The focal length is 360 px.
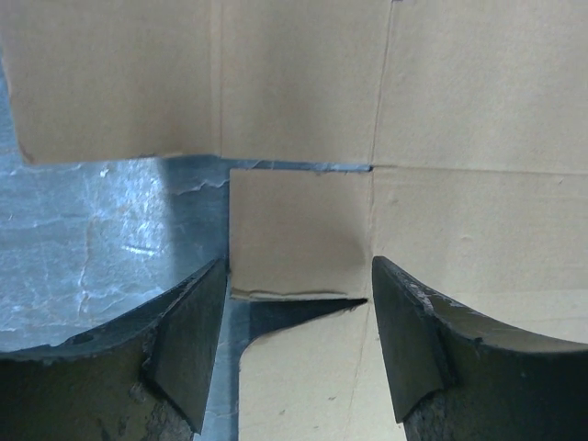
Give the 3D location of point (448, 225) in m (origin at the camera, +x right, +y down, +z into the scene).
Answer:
(0.068, 0.003, 0.163)

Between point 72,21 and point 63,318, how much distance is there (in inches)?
4.39

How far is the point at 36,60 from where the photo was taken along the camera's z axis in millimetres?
116

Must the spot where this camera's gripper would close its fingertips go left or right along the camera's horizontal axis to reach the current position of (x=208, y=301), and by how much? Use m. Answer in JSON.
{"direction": "left", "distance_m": 0.029}

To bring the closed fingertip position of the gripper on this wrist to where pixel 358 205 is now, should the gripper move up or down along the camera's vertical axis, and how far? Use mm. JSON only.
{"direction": "up", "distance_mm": 25}

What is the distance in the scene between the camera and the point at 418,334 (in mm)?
90

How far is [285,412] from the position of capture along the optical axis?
17.6 cm

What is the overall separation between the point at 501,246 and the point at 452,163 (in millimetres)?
52

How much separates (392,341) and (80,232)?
4.75 inches

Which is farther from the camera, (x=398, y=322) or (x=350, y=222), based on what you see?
(x=350, y=222)

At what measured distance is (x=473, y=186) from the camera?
0.522ft

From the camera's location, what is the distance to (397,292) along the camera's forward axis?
109mm

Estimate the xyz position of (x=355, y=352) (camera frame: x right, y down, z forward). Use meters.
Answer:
(0.027, 0.064, 0.172)

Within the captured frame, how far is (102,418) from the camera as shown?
0.061 meters

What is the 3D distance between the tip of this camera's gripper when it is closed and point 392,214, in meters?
0.049

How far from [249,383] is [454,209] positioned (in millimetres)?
124

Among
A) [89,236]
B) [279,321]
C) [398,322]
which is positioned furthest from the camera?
[279,321]

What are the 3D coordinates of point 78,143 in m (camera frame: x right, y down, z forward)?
(-0.078, -0.027, 0.126)

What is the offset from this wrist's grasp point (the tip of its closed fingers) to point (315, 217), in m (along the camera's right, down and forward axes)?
(0.009, -0.020, 0.001)

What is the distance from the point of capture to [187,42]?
122 mm

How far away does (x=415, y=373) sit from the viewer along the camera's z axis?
0.093m

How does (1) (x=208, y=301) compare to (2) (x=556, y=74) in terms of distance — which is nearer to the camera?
(1) (x=208, y=301)

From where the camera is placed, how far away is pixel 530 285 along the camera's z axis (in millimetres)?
182

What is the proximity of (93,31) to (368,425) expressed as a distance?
0.708 ft

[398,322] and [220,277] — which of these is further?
[220,277]

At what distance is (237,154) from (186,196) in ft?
0.083

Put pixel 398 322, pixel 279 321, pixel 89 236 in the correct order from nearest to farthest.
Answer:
pixel 398 322
pixel 89 236
pixel 279 321
